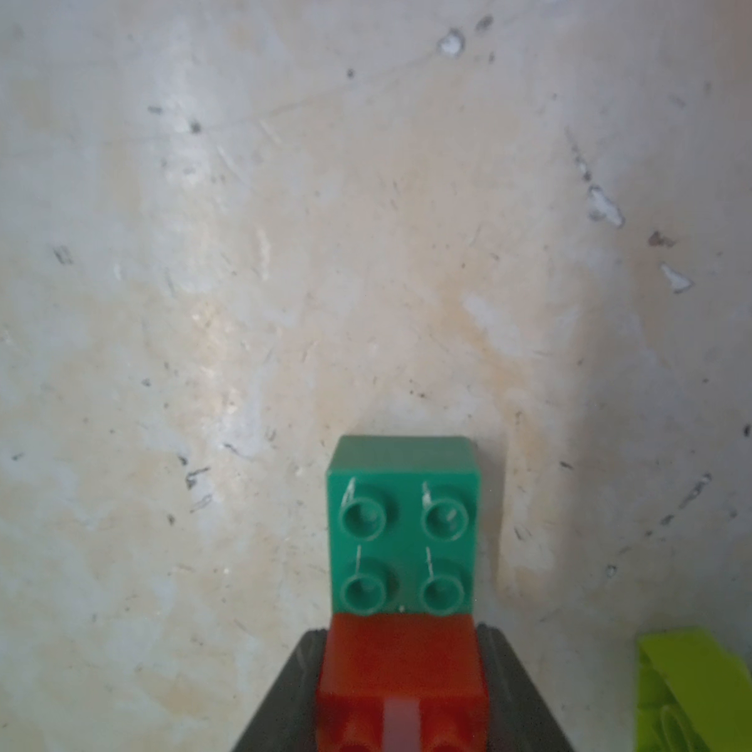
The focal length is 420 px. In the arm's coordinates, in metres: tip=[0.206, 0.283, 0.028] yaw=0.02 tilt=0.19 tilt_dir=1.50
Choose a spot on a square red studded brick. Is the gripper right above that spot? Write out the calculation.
Square red studded brick: pixel (400, 678)
Going straight down, the gripper lands at: (408, 640)
Error right in the image ≈ -0.001 m
Error up in the image ≈ 0.009 m (as if seen from straight overhead; perspective puts the point's pixel below the landing spot)
Image right, in the arm's axes = (cos(yaw), sin(yaw)) = (cos(0.02), sin(0.02)) = (1.000, 0.020)
Image up, in the arm's axes = (-sin(yaw), cos(yaw)) = (-0.020, 1.000)
Move = error right × image right + error up × image up = -0.001 × (1.000, 0.020) + 0.009 × (-0.020, 1.000) = (-0.001, 0.009) m
Target = tip + move = (0.206, 0.283) + (-0.001, 0.009) = (0.205, 0.292) m
Length of the move = √((-0.001)² + 0.009²) = 0.009 m
Lined up (within 0.02 m)? 0.009 < 0.02, so yes
